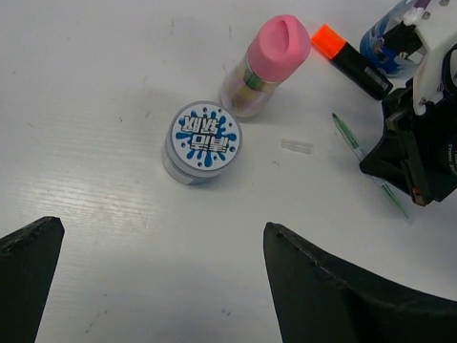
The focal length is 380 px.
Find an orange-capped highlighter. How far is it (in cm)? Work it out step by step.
Pixel: (326, 41)
Edge pixels: (344, 72), (360, 54)
Apparent span = sqrt((360 - 344)^2 + (72 - 54)^2) = 24 px
True span: about 2.6 cm
Depth = focal length * true span / apparent span = 380 * 2.6 / 24 = 41.2 cm
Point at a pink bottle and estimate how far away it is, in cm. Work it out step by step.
Pixel: (280, 48)
Edge pixels: (247, 50), (282, 81)
Apparent span = sqrt((282 - 247)^2 + (81 - 50)^2) = 47 px
True span: about 3.7 cm
Depth = focal length * true span / apparent span = 380 * 3.7 / 47 = 29.9 cm
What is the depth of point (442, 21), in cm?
26.2
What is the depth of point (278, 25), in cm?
27.6
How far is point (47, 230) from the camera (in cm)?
13.7
